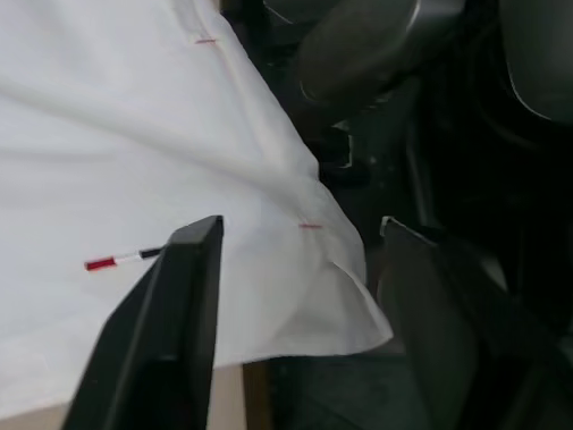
In camera coordinates, the point at 320,119 has a depth of 51.7 centimeters.
The scene depth at the point at 50,237 is 19.8 centimeters.
The estimated distance from the point at 93,179 to the point at 310,114 is 34.3 centimeters.
As for the point at 76,45 and the point at 330,27, the farther away is the point at 330,27.
Judging by eye, the point at 310,114 is 51.0 centimeters from the camera.
The distance of the point at 320,119 from the point at 180,18 is about 31.0 centimeters.
The point at 180,18 appears at a camera distance of 22.1 centimeters.
In this image, the depth of the point at 93,179 is roughly 20.3 centimeters.
